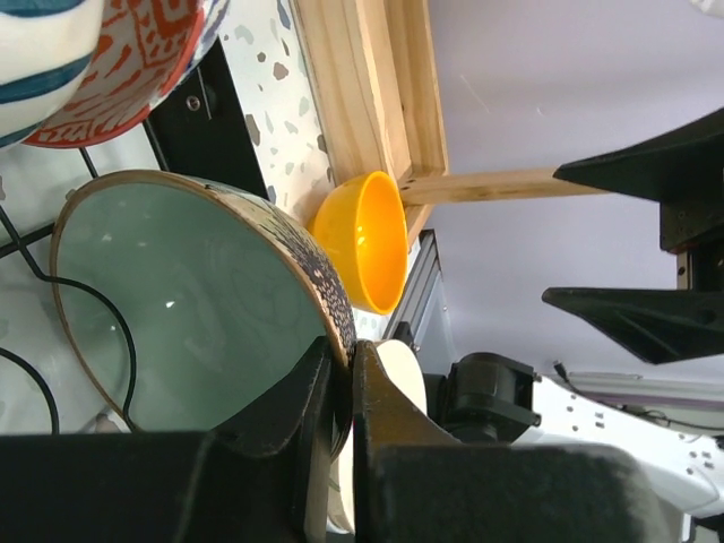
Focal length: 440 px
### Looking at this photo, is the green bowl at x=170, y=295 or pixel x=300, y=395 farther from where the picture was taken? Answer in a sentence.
Between the green bowl at x=170, y=295 and pixel x=300, y=395, the object deeper in the scene is the green bowl at x=170, y=295.

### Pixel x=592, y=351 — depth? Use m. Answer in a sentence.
The estimated depth of pixel x=592, y=351 from the camera is 0.726 metres.

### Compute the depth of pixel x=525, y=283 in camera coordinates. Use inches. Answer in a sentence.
Pixel x=525, y=283 lies at roughly 27.5 inches from the camera.

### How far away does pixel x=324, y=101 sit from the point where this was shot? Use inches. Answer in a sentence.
From the viewpoint of this photo, pixel x=324, y=101 is 14.2 inches away.

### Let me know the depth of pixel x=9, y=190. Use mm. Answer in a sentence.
Measured from the camera, pixel x=9, y=190 is 157 millimetres away.

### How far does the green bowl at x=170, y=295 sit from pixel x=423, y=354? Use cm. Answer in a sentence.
The vector from pixel x=423, y=354 to the green bowl at x=170, y=295 has a length of 49.7 centimetres.

